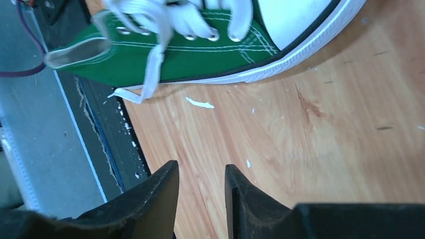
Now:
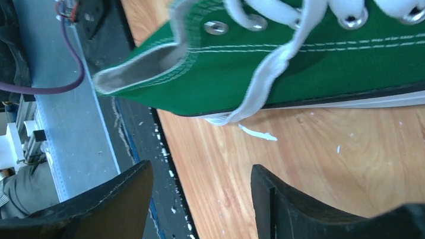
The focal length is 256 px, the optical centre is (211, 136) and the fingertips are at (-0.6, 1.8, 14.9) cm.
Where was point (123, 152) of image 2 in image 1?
[88, 130]
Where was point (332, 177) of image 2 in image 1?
[250, 130]
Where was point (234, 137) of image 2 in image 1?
[183, 108]
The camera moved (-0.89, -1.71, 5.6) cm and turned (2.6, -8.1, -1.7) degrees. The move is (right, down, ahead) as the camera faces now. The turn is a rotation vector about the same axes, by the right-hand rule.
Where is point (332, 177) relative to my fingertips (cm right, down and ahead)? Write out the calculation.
Same point in image 1: (250, 130)
Lens distortion: small
Without the rotation = (250, 130) rotated by (-2.6, 8.1, 1.7) degrees = (288, 143)
Disparity in x = 288 - 332 = -44 px
Pixels from centre = 288 - 211 = 77 px
Depth = (focal length * move right - pixels from centre * move ahead) / disparity = (256 * (-0.89) - 77 * 5.6) / (-44) = (-227.84 - 431.2) / (-44) = -659.04 / (-44) = 15.0 cm
Right of the camera = (x - centre x) * depth / focal length = (332 - 211) * 15.0 / 256 = 7.1 cm
Down from the camera = (y - centre y) * depth / focal length = (177 - 136) * 15.0 / 256 = 2.4 cm
Offset = (right, down, depth) - fingertips = (7.1, 2.4, 15.0) - (-0.6, 1.8, 14.9) = (7.7, 0.6, 0.1) cm
Would closing now pinch that exact spot? no
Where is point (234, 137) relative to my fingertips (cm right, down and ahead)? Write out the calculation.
Same point in image 1: (183, 108)
Lens distortion: small
Without the rotation = (183, 108) rotated by (-2.6, 8.1, 1.7) degrees = (220, 120)
Disparity in y = 120 - 137 = -17 px
Pixels from centre = 120 - 136 = -16 px
Depth = (focal length * move down - pixels from centre * move ahead) / disparity = (256 * (-1.71) - (-16) * 5.6) / (-17) = (-437.76 - (-89.6)) / (-17) = -348.16 / (-17) = 20.5 cm
Right of the camera = (x - centre x) * depth / focal length = (234 - 211) * 20.5 / 256 = 1.8 cm
Down from the camera = (y - centre y) * depth / focal length = (137 - 136) * 20.5 / 256 = 0.1 cm
Offset = (right, down, depth) - fingertips = (1.8, 0.1, 20.5) - (-0.6, 1.8, 14.9) = (2.4, -1.7, 5.6) cm
Would closing now pinch that exact spot? no
